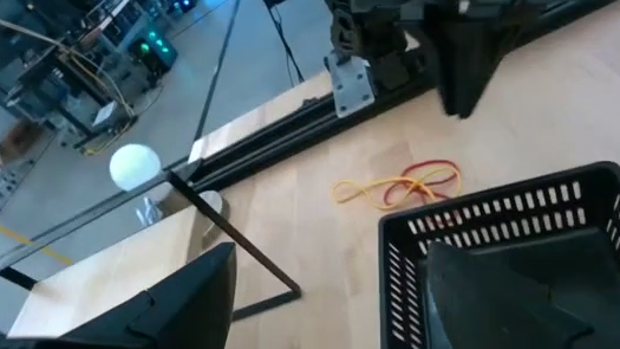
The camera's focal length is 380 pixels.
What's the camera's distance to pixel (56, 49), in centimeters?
approximately 367.3 centimeters
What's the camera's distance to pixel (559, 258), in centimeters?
approximately 27.0 centimeters
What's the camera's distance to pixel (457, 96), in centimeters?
approximately 27.5 centimeters
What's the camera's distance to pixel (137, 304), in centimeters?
approximately 6.8 centimeters
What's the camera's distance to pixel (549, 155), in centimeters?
approximately 33.1 centimeters
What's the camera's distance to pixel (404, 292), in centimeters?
approximately 28.4 centimeters
